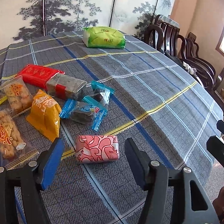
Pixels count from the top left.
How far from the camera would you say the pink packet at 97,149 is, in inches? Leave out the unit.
5.1
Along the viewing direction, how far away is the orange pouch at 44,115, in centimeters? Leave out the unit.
14.6
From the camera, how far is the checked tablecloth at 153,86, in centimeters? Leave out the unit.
26.1
